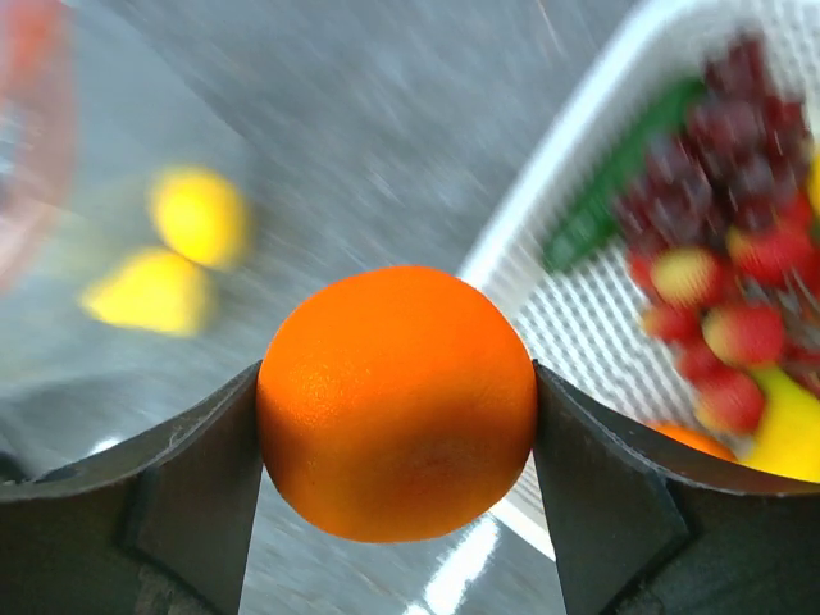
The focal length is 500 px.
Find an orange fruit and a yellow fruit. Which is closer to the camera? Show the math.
Orange fruit: at (397, 397), depth ~ 11.2 cm
Yellow fruit: at (197, 210), depth ~ 39.3 cm
Compare the depths: 11.2 < 39.3
Answer: orange fruit
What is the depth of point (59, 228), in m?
0.529
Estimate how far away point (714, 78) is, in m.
0.324
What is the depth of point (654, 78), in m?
0.339
